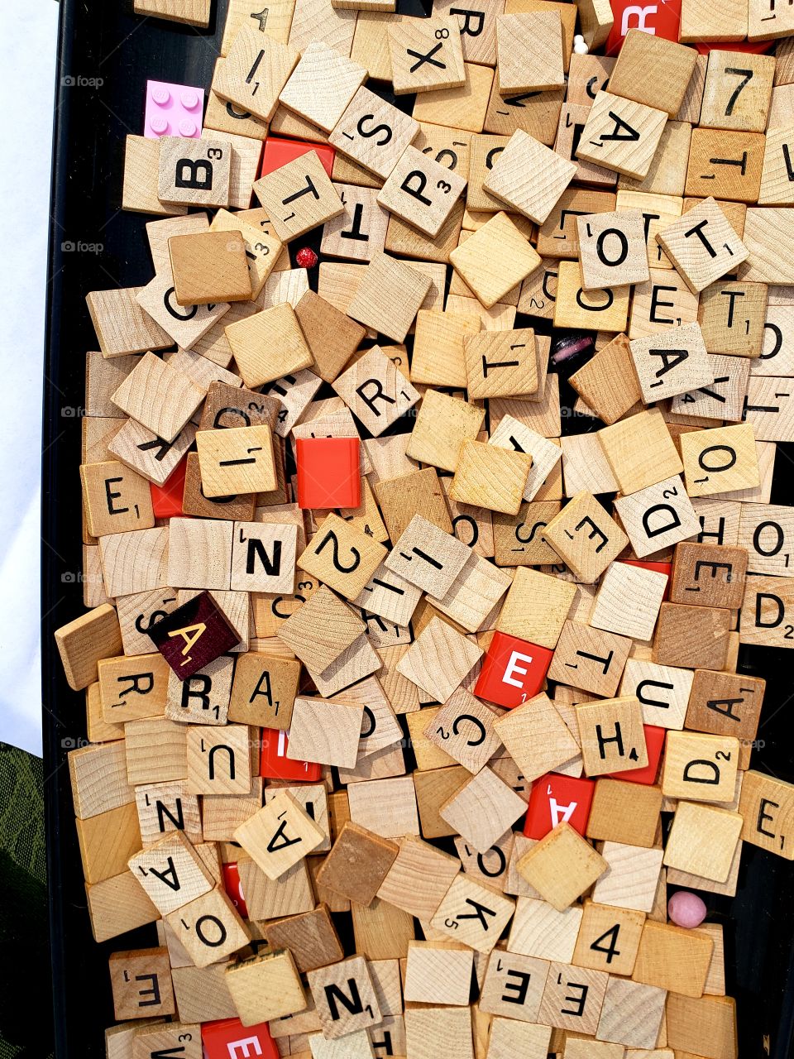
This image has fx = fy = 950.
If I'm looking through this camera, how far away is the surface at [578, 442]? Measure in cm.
25.9 cm
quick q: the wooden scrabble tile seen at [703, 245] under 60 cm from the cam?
Yes
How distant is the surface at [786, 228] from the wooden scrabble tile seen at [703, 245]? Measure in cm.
2.3 cm
